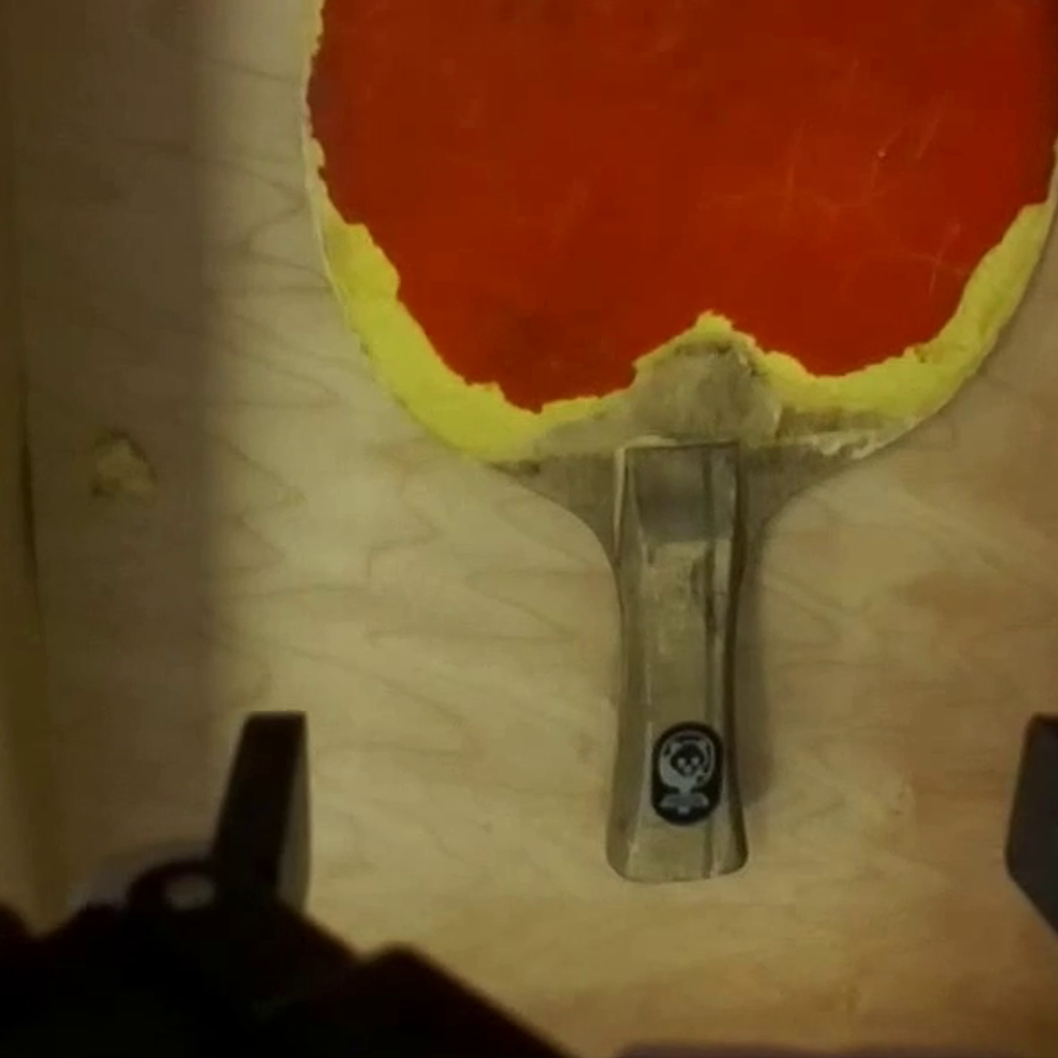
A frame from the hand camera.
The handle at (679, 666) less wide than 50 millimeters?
Yes
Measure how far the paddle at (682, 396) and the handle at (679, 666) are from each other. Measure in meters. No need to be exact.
0.06 meters
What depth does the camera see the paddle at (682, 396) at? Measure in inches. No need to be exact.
11 inches
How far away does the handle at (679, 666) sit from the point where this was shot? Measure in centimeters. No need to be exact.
29 centimeters
